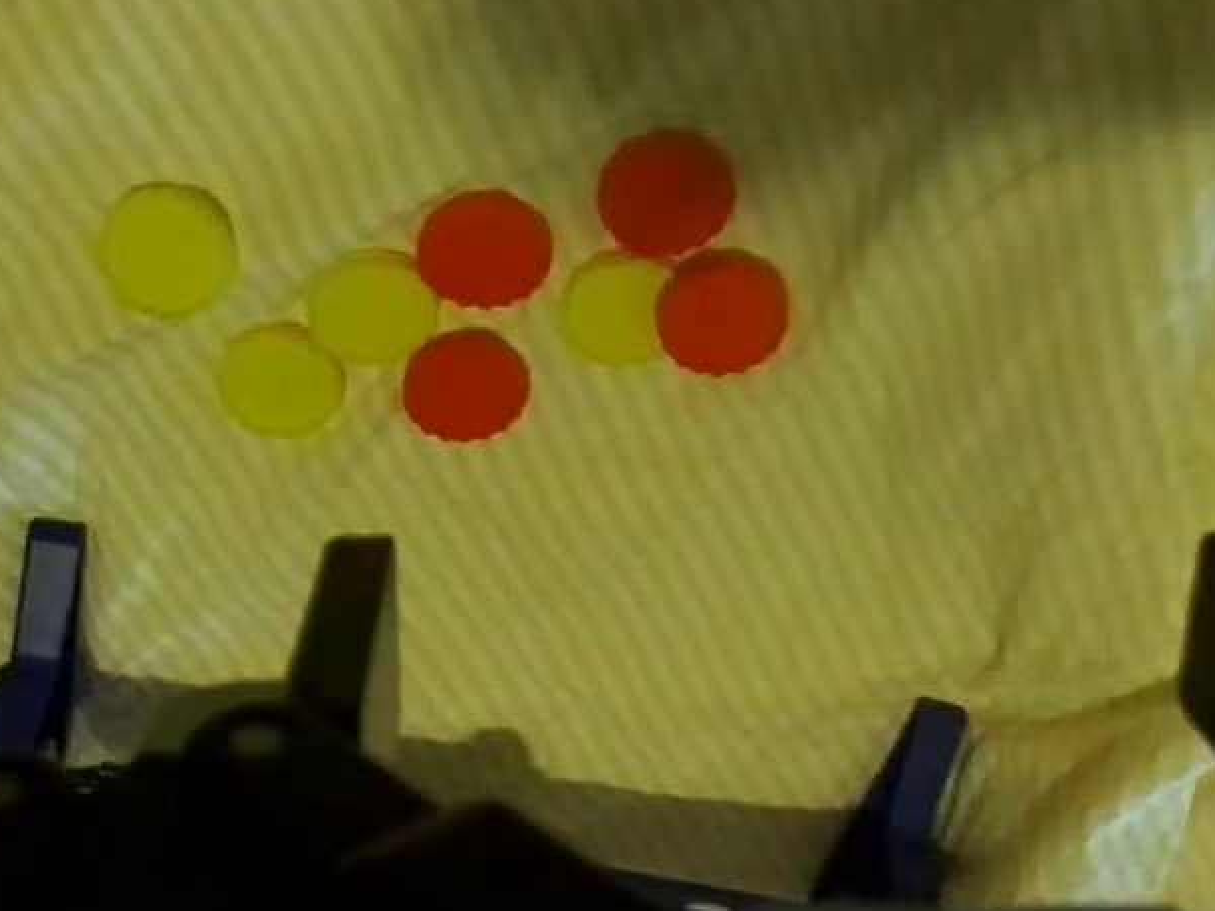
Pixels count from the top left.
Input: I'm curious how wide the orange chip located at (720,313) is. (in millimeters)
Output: About 32 mm.
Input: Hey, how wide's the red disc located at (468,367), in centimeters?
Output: About 3.1 cm.
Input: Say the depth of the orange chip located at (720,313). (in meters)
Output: About 0.358 m.
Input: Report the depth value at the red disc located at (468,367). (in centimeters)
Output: About 37.0 cm.
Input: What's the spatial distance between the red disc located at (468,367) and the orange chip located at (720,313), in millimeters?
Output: About 64 mm.
